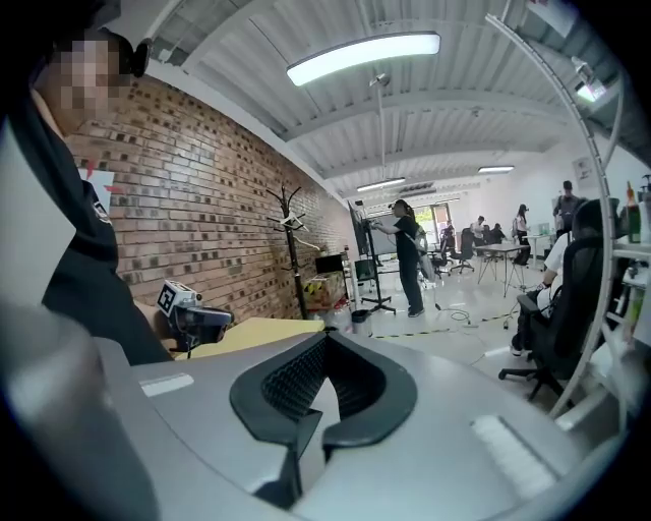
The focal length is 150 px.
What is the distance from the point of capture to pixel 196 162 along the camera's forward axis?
0.73 metres

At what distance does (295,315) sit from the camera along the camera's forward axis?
1.57m

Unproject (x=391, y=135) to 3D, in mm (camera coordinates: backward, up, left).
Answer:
(-2184, 2111, -1105)

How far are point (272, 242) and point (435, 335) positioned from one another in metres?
2.02

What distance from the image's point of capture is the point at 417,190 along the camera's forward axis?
14.706 ft

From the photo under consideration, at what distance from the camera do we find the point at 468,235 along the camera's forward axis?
315.5 centimetres

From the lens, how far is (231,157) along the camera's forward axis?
3.334 ft

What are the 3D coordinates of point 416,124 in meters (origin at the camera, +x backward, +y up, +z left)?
(-1.851, 2.156, -1.449)

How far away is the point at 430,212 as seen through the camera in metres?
4.21

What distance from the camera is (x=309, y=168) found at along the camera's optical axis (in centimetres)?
260.4

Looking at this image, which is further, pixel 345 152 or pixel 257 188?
pixel 345 152

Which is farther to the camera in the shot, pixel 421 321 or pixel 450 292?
pixel 450 292

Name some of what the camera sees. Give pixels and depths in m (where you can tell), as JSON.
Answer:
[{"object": "clothes hanger", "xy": [293, 218]}, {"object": "black coat rack", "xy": [296, 268], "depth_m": 1.246}, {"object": "person", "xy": [409, 254], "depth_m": 1.914}]

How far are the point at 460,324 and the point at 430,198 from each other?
4.36 metres

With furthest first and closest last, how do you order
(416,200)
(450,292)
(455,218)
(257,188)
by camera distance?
1. (416,200)
2. (455,218)
3. (450,292)
4. (257,188)

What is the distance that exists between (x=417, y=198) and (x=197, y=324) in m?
5.84

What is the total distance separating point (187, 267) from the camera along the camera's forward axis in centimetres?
67.4

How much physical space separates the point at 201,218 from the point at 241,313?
0.69 m
